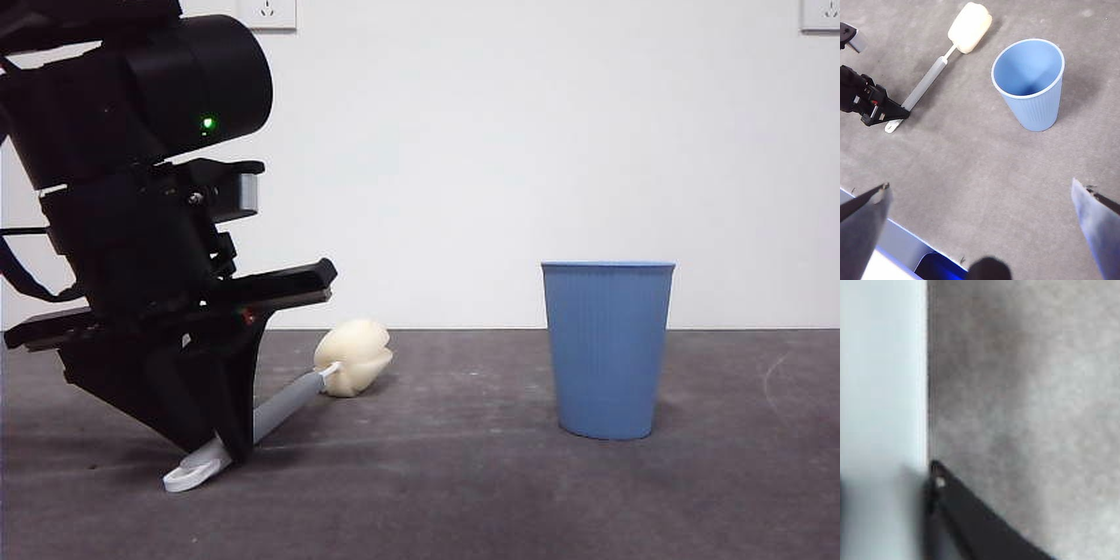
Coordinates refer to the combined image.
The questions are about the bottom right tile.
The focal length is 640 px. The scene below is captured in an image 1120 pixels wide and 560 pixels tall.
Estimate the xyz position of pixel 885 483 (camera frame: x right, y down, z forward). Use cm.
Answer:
(-1.7, 1.2, 11.6)

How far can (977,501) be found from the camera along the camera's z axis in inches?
4.45

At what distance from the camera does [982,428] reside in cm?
14.4

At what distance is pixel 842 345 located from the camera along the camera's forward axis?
0.113 meters

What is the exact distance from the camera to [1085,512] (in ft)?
0.503

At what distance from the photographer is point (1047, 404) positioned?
14.9cm

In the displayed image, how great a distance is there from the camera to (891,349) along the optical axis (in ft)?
0.368

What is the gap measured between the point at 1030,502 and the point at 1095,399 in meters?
0.028

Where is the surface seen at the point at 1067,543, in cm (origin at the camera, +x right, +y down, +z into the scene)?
(1.9, 2.7, 15.2)

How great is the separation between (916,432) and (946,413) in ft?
0.080

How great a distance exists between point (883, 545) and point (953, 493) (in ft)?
0.054

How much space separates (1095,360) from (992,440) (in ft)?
0.101

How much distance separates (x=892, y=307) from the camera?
0.111 metres

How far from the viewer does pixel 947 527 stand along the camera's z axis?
10.7 centimetres

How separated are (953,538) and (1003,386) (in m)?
0.049

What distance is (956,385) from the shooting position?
0.463 ft

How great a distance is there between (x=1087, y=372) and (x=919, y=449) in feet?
0.167

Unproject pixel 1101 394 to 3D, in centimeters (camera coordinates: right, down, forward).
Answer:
(2.7, -0.6, 15.3)
